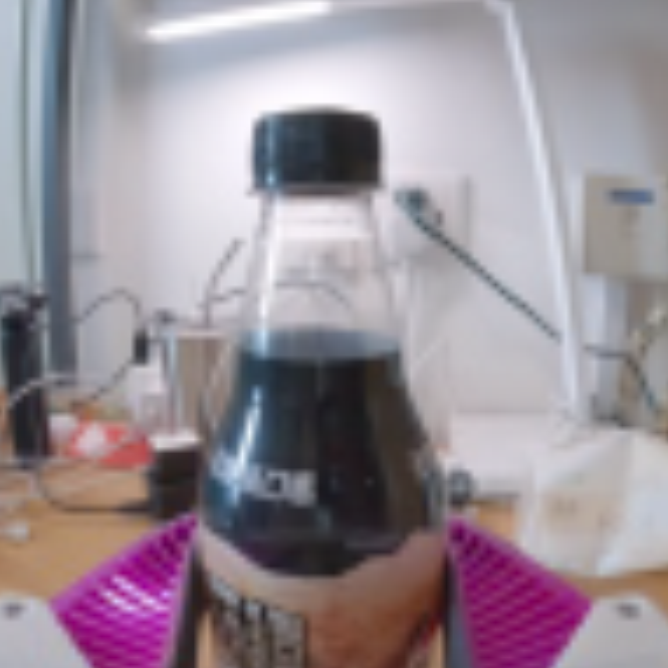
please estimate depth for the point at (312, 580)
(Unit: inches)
around 4.3 in

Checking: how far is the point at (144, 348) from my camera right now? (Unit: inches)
around 24.3 in

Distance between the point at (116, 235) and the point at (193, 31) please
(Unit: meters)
around 0.238 m

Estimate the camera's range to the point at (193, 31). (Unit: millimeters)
around 575 mm

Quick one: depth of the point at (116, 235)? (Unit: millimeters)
around 641 mm

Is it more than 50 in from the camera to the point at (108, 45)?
no

